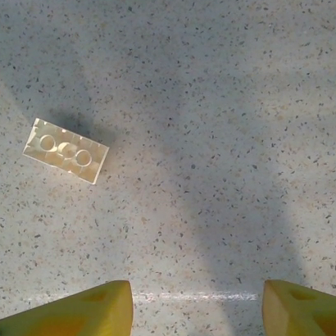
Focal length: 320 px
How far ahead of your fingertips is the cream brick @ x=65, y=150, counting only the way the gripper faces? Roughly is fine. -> Still 17 centimeters.
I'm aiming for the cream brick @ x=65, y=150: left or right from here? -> I'd say left.
